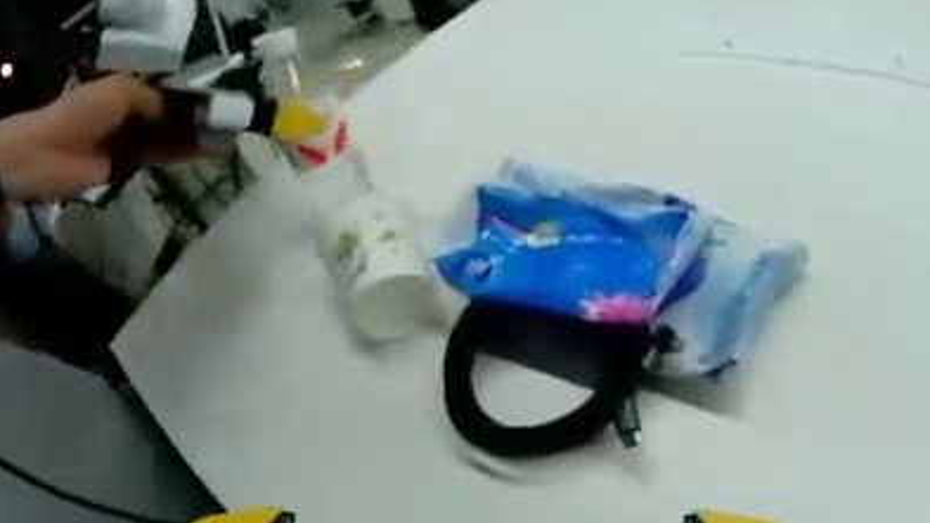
At full length, the white paper cup at (370, 247) measures close to 10 cm.
Side to side, the width of the white paper cup at (370, 247) is about 6 cm.
